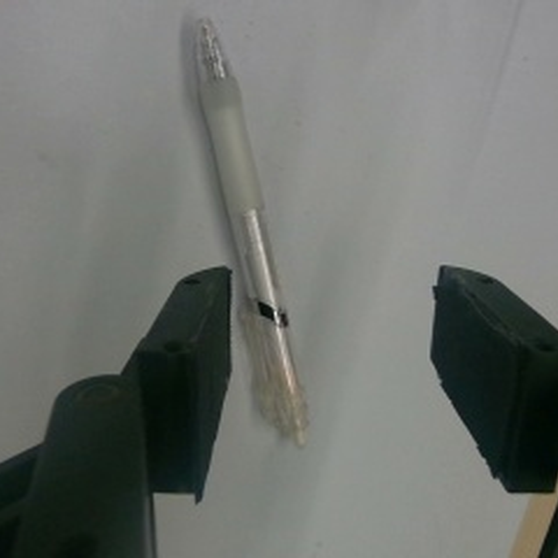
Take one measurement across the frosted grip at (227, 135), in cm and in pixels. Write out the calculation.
Real size: about 3.7 cm
Opposite edges: (216, 82), (244, 209)
Size in pixels = sqrt((244 - 216)^2 + (209 - 82)^2) = 130 px
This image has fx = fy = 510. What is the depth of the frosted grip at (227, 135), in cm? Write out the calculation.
Distance = focal length * real size / size in pixels = 510 * 3.7 / 130 = 14.5 cm
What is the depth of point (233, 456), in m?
0.187
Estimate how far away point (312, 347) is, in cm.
19.4
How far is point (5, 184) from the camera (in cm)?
12.9
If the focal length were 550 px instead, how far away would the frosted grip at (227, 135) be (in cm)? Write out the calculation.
Distance = focal length * real size / size in pixels = 550 * 3.7 / 130 = 15.7 cm
